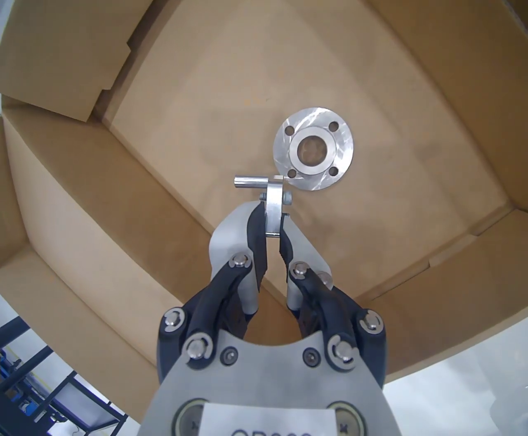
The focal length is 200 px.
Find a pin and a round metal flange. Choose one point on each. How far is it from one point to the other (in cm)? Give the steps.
Pin: at (269, 195), depth ≈ 12.7 cm
Round metal flange: at (313, 149), depth ≈ 14.8 cm
Gap across the image ≈ 5.0 cm
Depth gap = 14.8 - 12.7 = 2.1 cm
Total distance = √(gap across the image² + depth gap²) = √(5.0² + 2.1²) = 5.4 cm
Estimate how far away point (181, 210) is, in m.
0.19
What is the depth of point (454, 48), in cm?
9.3
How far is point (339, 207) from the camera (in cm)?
16.0
